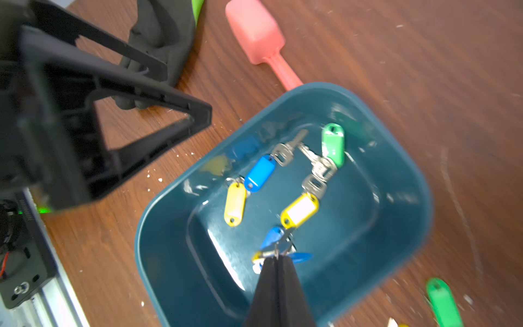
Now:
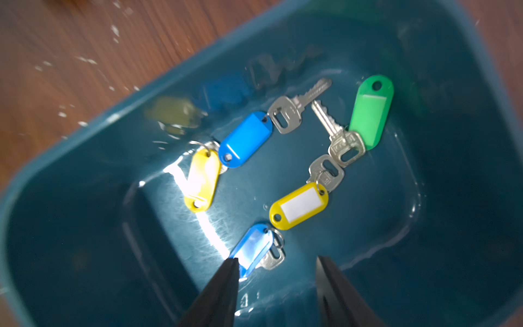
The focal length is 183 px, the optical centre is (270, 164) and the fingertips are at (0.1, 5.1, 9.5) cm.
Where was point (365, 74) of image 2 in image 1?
[324, 123]
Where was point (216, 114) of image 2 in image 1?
[241, 160]
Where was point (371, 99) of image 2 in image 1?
[332, 137]
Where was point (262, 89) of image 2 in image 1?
[267, 141]
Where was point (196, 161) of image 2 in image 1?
[230, 191]
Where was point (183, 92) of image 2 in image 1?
[224, 151]
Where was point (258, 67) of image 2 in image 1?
[262, 130]
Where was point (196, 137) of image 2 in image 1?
[230, 175]
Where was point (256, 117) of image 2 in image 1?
[264, 158]
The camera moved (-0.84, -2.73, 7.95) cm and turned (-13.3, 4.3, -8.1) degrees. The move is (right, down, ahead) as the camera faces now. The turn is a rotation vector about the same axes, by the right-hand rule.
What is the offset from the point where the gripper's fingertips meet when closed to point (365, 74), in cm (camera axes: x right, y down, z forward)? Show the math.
In image 1: (324, 123)
Lens distortion: small
With the camera's turn undone = (324, 123) rotated by (13.3, -4.3, 8.1) degrees = (322, 84)
Parallax in x = 322 - 365 = -43 px
Pixels from centre = 322 - 270 = 52 px
Depth = (focal length * move right - pixels from centre * move ahead) / parallax = (183 * (-0.84) - 52 * 7.95) / (-43) = (-153.72 - 413.4) / (-43) = -567.12 / (-43) = 13.2 cm
Right of the camera ≈ 6.8 cm
Down from the camera ≈ -6.1 cm
From the fingertips = (right, down, depth) - fingertips = (6.8, -6.1, 13.2) - (0.1, 5.1, 9.5) = (6.7, -11.2, 3.7) cm
Is that point where the fingertips would close? no
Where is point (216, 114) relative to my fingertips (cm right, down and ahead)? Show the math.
In image 1: (241, 160)
Lens distortion: small
With the camera's turn undone = (241, 160) rotated by (13.3, -4.3, 8.1) degrees = (229, 111)
Parallax in x = 229 - 216 = 13 px
Pixels from centre = 229 - 270 = -41 px
Depth = (focal length * move right - pixels from centre * move ahead) / parallax = (183 * (-0.84) - (-41) * 7.95) / 13 = (-153.72 - (-325.95)) / 13 = 172.23 / 13 = 13.2 cm
Right of the camera ≈ -3.9 cm
Down from the camera ≈ -3.4 cm
From the fingertips = (right, down, depth) - fingertips = (-3.9, -3.4, 13.2) - (0.1, 5.1, 9.5) = (-4.0, -8.5, 3.7) cm
Is that point where the fingertips would close? no
